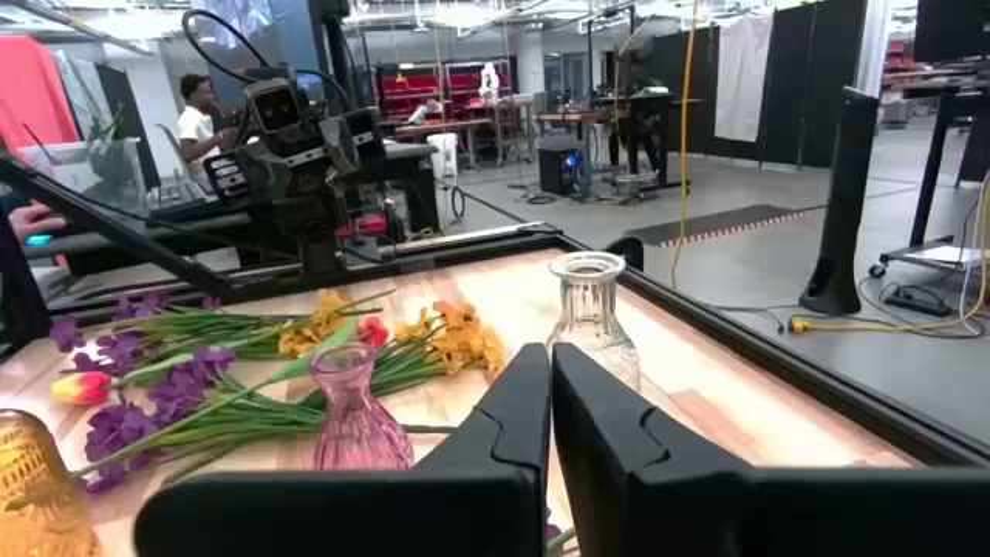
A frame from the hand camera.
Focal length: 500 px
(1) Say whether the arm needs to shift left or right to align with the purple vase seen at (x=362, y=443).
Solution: Left.
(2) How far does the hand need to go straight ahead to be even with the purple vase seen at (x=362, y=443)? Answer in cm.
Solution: About 14.8 cm.
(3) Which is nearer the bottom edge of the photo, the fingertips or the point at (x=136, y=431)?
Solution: The point at (x=136, y=431).
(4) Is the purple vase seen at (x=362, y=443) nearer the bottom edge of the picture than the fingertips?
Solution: Yes.
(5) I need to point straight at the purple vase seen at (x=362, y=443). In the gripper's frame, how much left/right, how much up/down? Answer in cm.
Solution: 9.2 cm to the left, 13.7 cm down.
